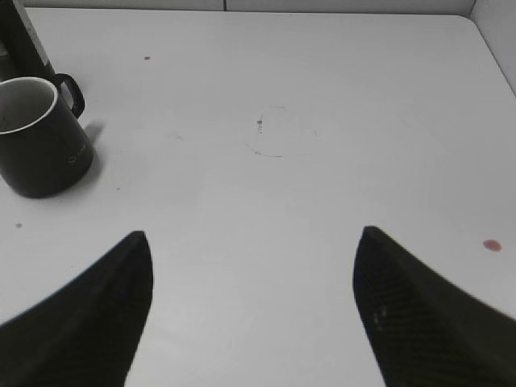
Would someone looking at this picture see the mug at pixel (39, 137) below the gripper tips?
No.
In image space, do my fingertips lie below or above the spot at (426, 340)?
In the frame, the fingertips are above the spot at (426, 340).
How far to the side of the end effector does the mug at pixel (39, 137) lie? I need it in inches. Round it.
Close to 7in left.
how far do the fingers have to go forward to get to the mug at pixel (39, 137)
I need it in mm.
Approx. 238mm.
